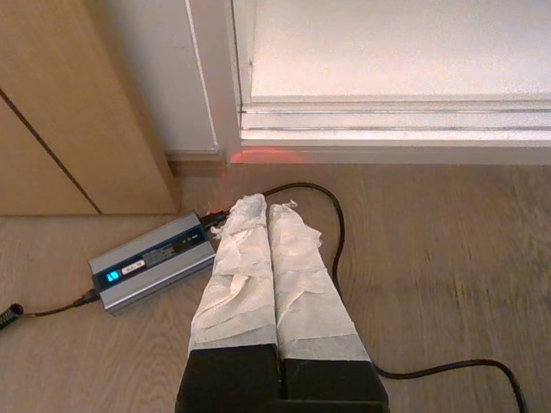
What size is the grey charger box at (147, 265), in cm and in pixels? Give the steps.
Actual span ~ 22.3 cm
Opposite edges: (96, 290), (207, 238)
Apparent span = sqrt((207 - 96)**2 + (290 - 238)**2) = 123 px
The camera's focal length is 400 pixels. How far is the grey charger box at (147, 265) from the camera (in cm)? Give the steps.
Distance from the camera = focal length * actual span / apparent span = 400 * 22.3 / 123 = 72.5 cm
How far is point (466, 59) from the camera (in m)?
0.835
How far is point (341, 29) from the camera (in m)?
0.905
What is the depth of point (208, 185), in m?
0.870
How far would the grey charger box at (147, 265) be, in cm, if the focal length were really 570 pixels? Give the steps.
Distance from the camera = focal length * actual span / apparent span = 570 * 22.3 / 123 = 103.3 cm
